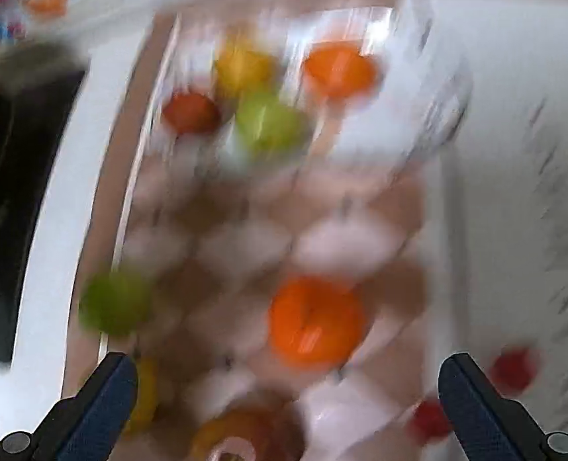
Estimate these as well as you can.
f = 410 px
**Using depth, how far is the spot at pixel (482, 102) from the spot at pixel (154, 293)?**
0.324 m

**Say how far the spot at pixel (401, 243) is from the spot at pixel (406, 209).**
Around 0.026 m.

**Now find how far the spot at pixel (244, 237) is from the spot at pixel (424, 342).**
That's roughly 0.160 m.

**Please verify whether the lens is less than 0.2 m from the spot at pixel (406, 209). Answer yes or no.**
No

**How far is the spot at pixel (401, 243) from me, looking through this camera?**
Close to 0.291 m.

